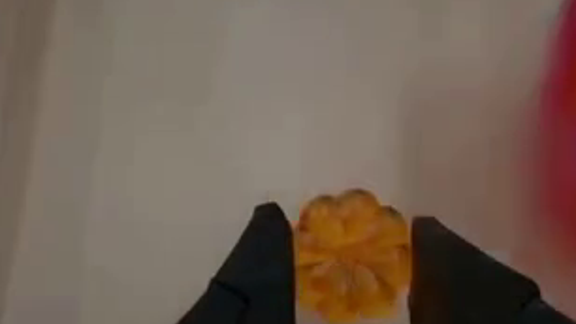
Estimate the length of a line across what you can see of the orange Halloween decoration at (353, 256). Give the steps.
Actual size ≈ 2.2 cm
Edges: (350, 191), (356, 317)
Size in the image = √((356 − 350)² + (317 − 191)²) = 126 px
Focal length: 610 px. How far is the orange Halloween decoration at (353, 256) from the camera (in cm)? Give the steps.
Distance = focal length × actual size ÷ size in the image = 610 × 2.2 ÷ 126 = 10.7 cm
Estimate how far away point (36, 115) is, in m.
0.178
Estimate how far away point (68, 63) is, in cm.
18.4
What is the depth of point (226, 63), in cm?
18.5
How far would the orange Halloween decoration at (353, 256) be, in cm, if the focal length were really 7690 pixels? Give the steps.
Distance = focal length × actual size ÷ size in the image = 7690 × 2.2 ÷ 126 = 134.3 cm
